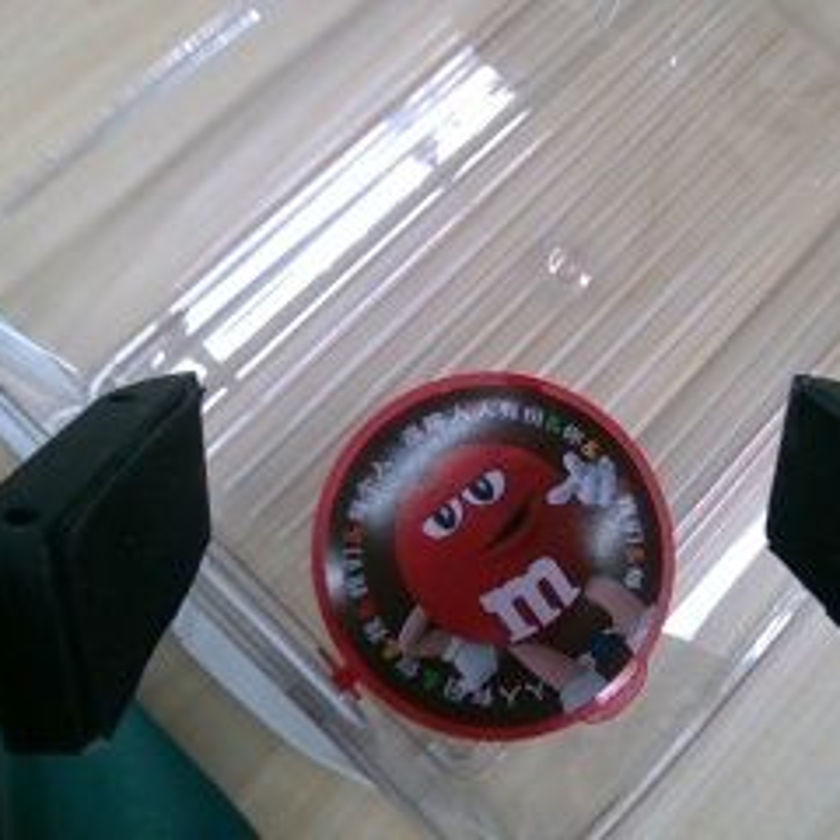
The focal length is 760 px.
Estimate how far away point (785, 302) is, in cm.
23.4
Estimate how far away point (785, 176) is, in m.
0.24
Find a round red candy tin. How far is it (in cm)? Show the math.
Pixel: (495, 540)
Endpoints: (470, 737), (515, 376)
Apparent size = √((515 − 470)² + (737 − 376)²) = 364 px
True size ≈ 6.1 cm
Depth = focal length × true size ÷ apparent size = 760 × 6.1 ÷ 364 = 12.7 cm
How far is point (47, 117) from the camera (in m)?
0.23
